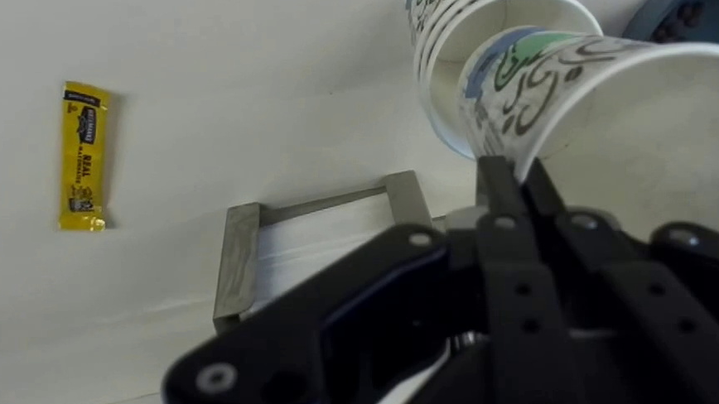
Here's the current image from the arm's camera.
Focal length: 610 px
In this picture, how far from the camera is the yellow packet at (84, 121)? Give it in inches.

The depth is 15.0 in.

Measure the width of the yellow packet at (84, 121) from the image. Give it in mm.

Around 26 mm across.

